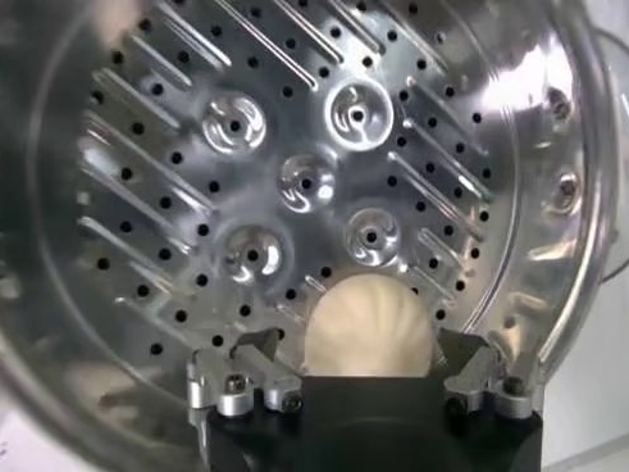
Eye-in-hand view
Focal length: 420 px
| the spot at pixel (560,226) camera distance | 9.0 inches |
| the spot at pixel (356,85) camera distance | 9.7 inches |
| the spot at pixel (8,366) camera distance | 6.5 inches |
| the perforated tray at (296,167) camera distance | 9.6 inches |
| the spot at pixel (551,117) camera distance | 9.1 inches |
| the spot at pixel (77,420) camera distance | 6.7 inches |
